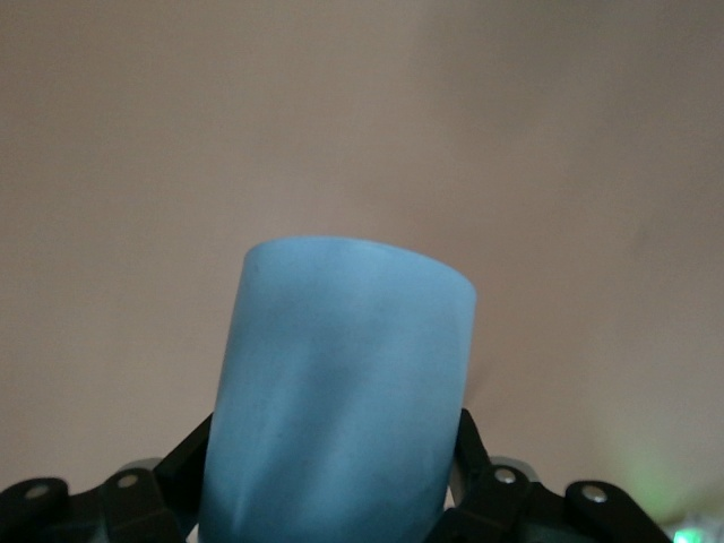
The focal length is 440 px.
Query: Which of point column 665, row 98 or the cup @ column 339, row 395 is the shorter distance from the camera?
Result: The cup @ column 339, row 395, I think.
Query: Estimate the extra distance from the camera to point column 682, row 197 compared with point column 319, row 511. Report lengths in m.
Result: The gap is 0.307 metres.
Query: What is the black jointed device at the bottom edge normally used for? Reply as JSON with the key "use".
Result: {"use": "gripping and holding objects"}
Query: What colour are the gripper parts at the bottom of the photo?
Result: The gripper parts are black.
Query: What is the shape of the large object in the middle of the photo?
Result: It is roughly a cylinder that narrows slightly towards one end.
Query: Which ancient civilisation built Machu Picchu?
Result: Machu Picchu was built by the Inca civilisation.
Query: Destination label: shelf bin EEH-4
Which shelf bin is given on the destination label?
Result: The destination label gives shelf bin EEH-4.
